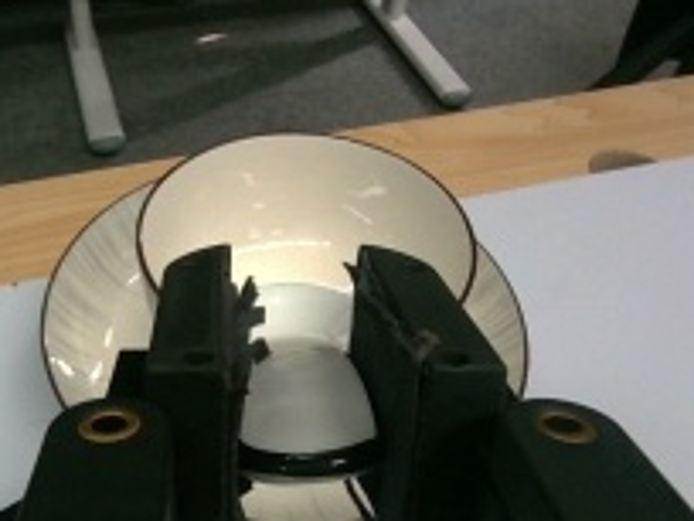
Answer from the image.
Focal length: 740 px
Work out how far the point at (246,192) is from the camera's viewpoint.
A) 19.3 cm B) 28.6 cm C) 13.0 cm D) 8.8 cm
B
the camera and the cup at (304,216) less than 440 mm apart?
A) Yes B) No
A
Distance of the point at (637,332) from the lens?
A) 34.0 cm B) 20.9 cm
A
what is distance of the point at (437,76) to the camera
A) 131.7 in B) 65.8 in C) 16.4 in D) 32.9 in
B
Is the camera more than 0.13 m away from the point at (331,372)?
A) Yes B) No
B
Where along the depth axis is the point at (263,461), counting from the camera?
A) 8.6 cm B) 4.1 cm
A
